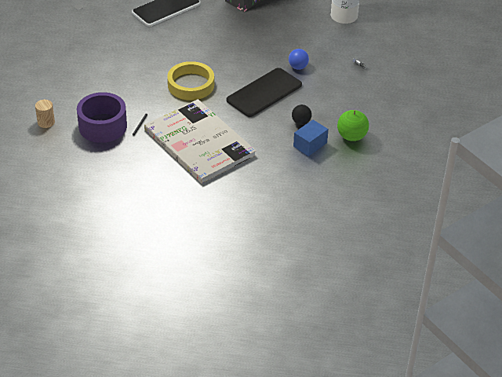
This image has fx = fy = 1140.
[request] What's the distance from my viewpoint to the ball at 298,59? Report lengths in m.
[reply] 2.3 meters.
[request] How far into the scene is the phone at 162,10, counting from the camera? Report lengths in m.
[reply] 2.5 meters.
[request] What is the depth value of the point at 37,119? Report lengths in m.
[reply] 2.2 meters.
[request] Could you work out the distance between the phone at 162,10 and the ball at 298,59? Report lengths in m.
[reply] 0.4 meters.
[request] In this picture, how far from the camera is the point at 209,62? Report lengths in m.
[reply] 2.4 meters.
